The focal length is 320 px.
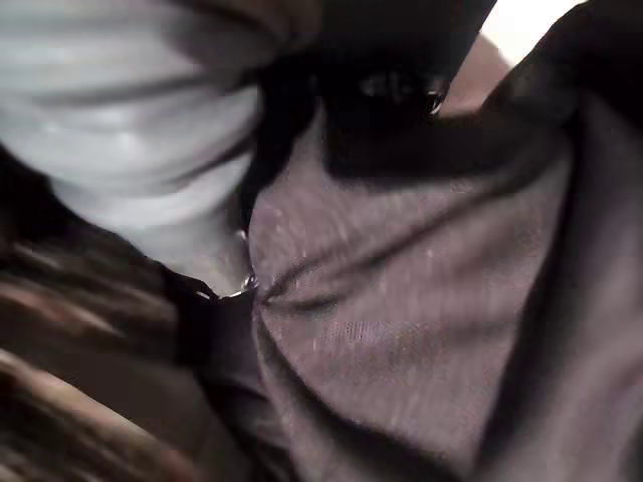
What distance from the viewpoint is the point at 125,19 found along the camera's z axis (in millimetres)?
67

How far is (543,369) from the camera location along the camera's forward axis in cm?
7.7

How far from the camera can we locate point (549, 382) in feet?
0.250

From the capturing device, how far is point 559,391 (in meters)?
0.076

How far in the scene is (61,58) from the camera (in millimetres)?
70

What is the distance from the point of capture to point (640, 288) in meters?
0.076

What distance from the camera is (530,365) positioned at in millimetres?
78

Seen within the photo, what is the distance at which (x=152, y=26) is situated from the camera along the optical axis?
2.70 inches

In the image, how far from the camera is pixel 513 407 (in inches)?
3.02
